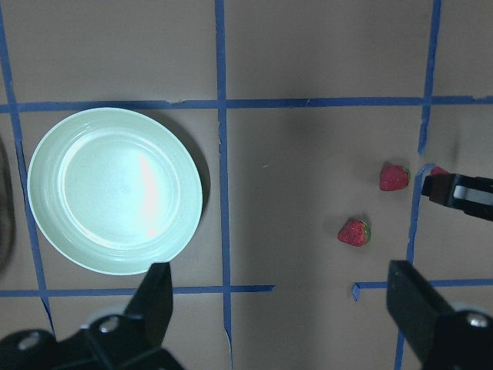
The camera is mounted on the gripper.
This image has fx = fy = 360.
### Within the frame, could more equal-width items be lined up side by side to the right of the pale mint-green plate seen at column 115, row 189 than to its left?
Yes.

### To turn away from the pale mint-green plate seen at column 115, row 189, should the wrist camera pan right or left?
Right.

